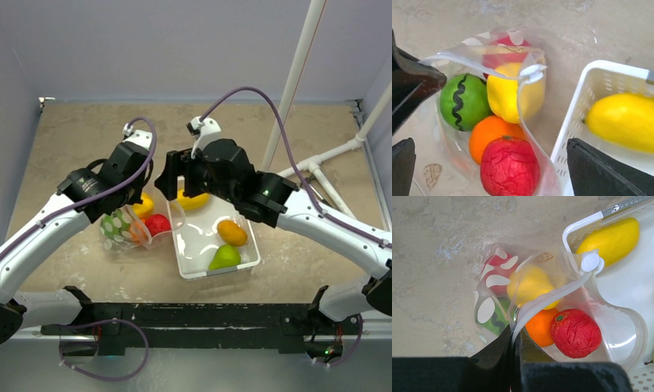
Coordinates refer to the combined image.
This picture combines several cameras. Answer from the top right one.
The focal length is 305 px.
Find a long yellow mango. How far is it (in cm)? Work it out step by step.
Position in the image: (646, 122)
Edge pixels: (636, 151), (652, 97)
Size in the image = sqrt((652 - 636)**2 + (151 - 97)**2) = 56 px
Physical size ~ 6.2 cm
Depth = focal length * physical size / size in the image = 305 * 6.2 / 56 = 33.8 cm
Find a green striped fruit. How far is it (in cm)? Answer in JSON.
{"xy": [462, 101], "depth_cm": 39.7}
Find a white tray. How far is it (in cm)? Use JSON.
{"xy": [612, 67], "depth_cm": 32.7}
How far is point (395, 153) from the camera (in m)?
0.122
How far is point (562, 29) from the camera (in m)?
0.454
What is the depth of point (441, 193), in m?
0.463
